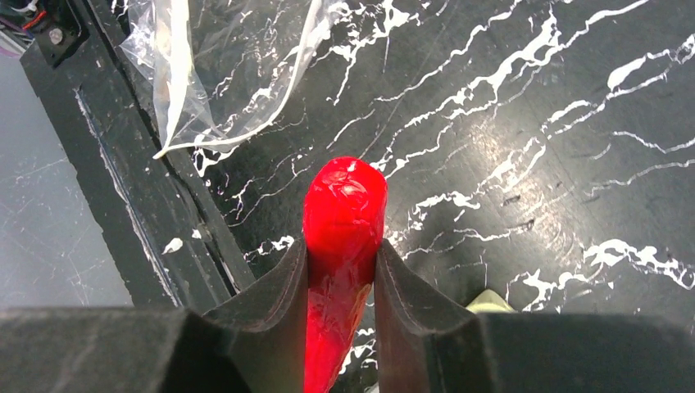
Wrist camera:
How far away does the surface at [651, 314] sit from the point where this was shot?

239 mm

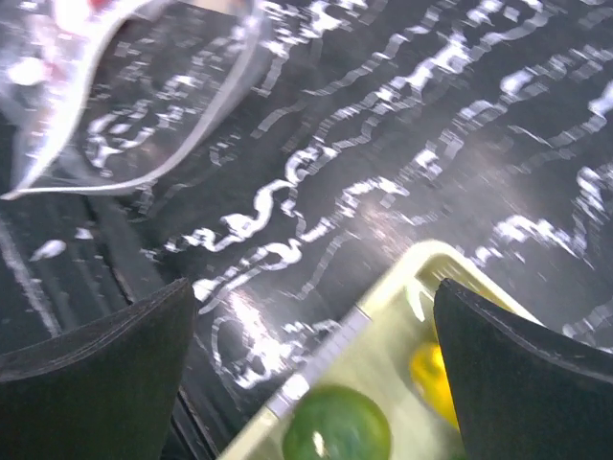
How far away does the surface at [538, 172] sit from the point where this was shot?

331 mm

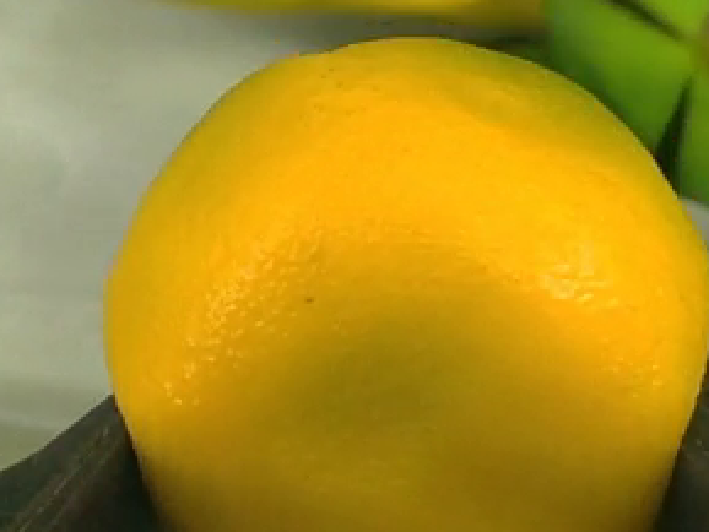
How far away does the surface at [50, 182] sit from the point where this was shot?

229 mm

